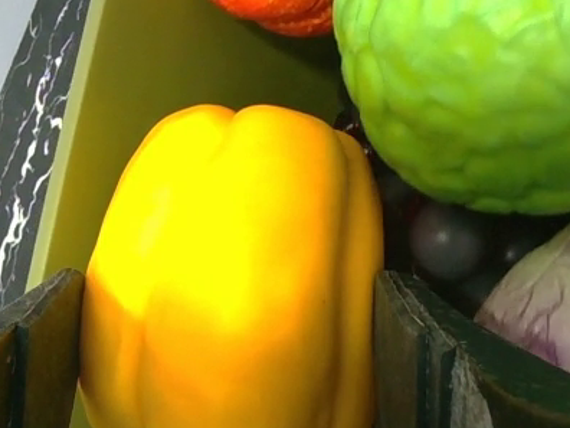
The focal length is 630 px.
I want to know how far point [256, 348] is from the camera.
1: 0.118 meters
2: 0.084 meters
3: 0.059 meters
4: 0.042 meters
1
I want to know how far point [518, 365] is from the camera.
1: 0.088 meters
2: 0.128 meters
1
I want to know how far point [144, 177] is from the camera.
1: 0.062 meters
2: 0.028 meters
3: 0.136 meters
4: 0.299 meters
3
I want to know how far point [452, 160] is from the camera.
1: 0.508 meters
2: 0.119 meters
3: 0.246 meters
2
I want to know how far point [333, 333] is from the camera.
1: 0.130 meters
2: 0.246 meters
3: 0.468 meters
4: 0.068 meters
1
I want to know how far point [537, 274] is from the camera.
1: 0.056 meters
2: 0.087 meters
3: 0.036 meters
4: 0.136 meters
4
Checking: how far is point [518, 365] from point [333, 333]?
1: 0.029 meters
2: 0.048 meters
2
Report the depth value at point [416, 348].
1: 0.061 meters
2: 0.104 meters
3: 0.036 meters
4: 0.178 meters
2
